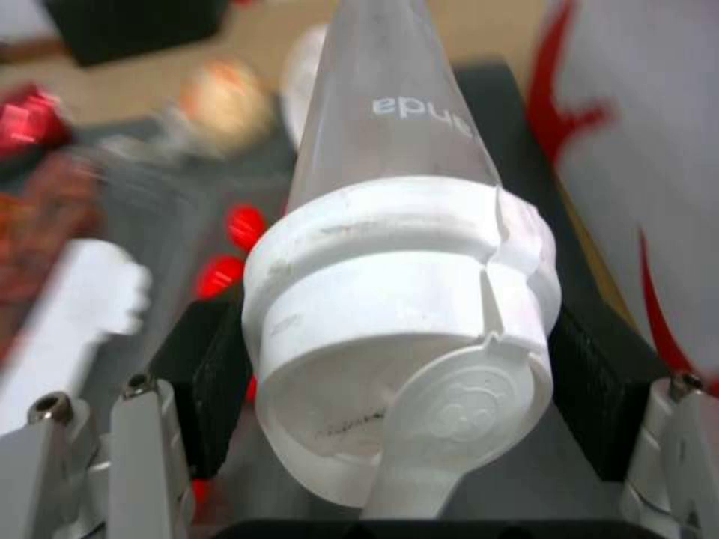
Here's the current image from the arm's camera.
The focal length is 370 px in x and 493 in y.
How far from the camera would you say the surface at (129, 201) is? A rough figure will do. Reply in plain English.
The surface at (129, 201) sits about 28 centimetres away.
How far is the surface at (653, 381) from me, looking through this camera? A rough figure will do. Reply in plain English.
Roughly 8 centimetres from the viewpoint.
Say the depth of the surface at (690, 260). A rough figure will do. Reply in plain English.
16 centimetres.
